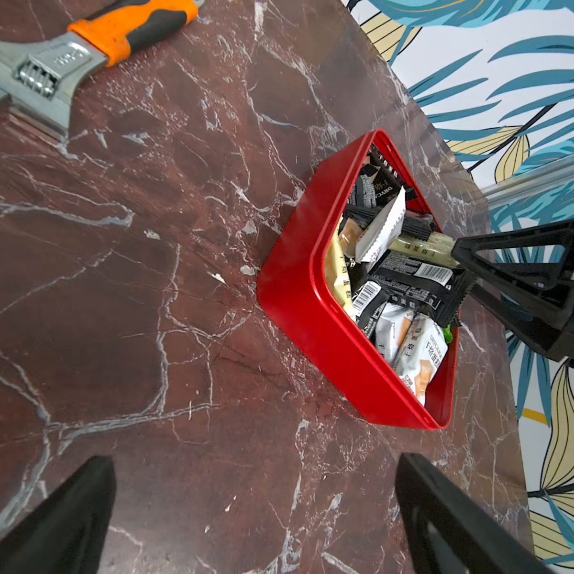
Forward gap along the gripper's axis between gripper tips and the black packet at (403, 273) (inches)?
7.6 in
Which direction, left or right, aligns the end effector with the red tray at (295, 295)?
Right
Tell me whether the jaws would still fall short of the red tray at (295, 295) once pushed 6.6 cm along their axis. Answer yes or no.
Yes
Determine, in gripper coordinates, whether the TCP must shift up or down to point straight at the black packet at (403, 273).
Down
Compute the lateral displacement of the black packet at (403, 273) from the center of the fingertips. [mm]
Right: 131 mm
